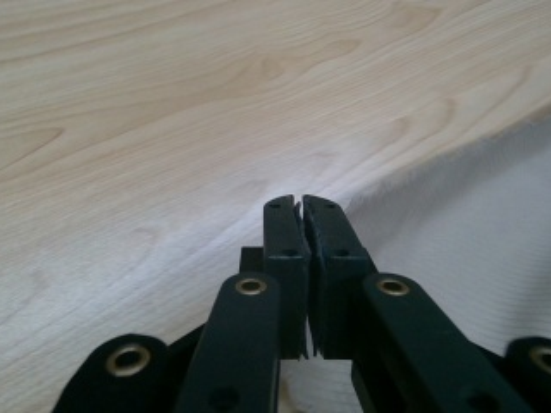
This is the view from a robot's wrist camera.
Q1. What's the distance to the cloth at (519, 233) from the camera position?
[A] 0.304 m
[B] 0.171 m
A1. B

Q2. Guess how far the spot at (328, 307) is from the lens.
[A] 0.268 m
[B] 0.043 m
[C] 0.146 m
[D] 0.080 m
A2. D

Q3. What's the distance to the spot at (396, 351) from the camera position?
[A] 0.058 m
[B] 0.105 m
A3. A

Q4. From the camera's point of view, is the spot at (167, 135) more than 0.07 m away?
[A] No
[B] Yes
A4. B

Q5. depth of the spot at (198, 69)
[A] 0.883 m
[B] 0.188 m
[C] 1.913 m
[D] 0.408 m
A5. B

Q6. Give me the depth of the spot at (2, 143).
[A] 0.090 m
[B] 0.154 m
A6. B

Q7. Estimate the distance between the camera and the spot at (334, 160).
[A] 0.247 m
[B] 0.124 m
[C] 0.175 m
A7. C

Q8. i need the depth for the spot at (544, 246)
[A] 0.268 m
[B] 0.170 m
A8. B

